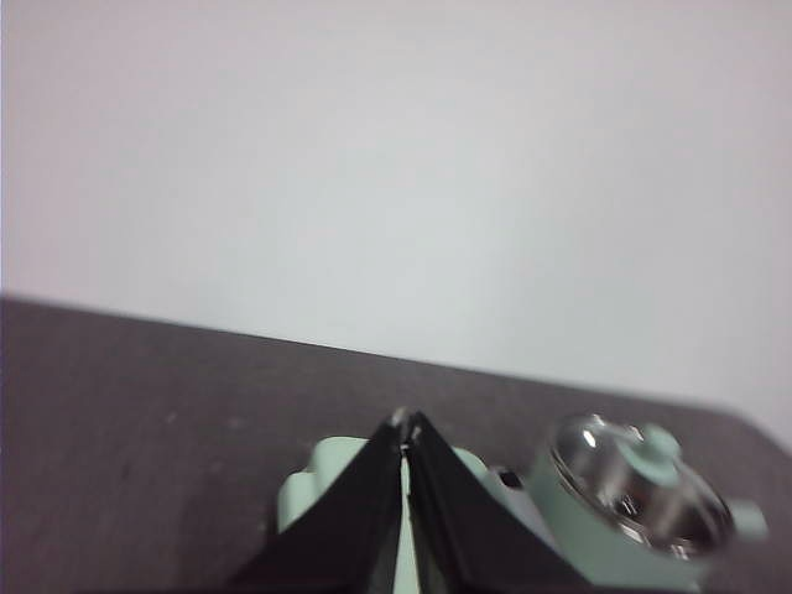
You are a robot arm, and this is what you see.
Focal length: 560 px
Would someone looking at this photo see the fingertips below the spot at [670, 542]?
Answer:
No.
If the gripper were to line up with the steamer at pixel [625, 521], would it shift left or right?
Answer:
Right, no doubt.
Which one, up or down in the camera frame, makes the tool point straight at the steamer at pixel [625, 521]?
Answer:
Go down.
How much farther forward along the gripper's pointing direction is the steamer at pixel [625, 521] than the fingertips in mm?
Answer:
The steamer at pixel [625, 521] is 223 mm ahead.
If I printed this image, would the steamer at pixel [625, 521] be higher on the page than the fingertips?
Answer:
No.
